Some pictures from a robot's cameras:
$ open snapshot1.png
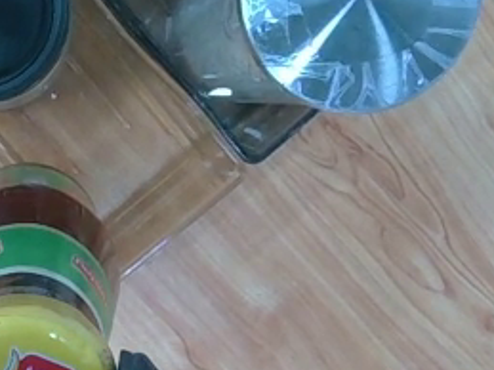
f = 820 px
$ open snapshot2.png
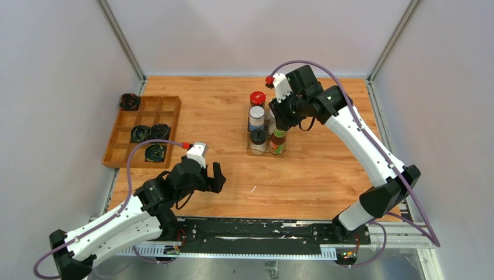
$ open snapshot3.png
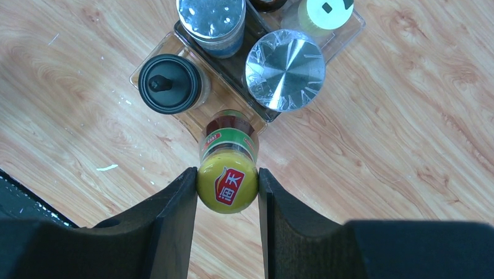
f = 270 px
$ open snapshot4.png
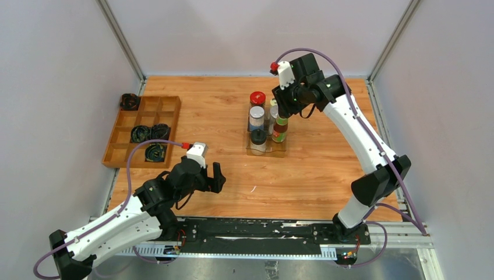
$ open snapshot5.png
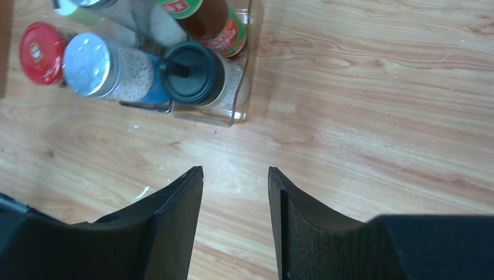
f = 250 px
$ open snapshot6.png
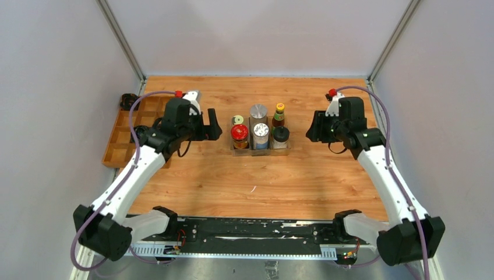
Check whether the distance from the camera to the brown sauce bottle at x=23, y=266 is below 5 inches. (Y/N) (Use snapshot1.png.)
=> N
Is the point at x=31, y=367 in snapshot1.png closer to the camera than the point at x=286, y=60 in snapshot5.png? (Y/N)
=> Y
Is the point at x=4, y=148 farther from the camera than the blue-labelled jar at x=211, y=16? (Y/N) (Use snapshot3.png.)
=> Y
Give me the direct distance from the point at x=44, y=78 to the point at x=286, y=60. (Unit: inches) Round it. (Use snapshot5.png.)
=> 11
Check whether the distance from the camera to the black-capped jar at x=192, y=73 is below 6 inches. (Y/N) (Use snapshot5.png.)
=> N
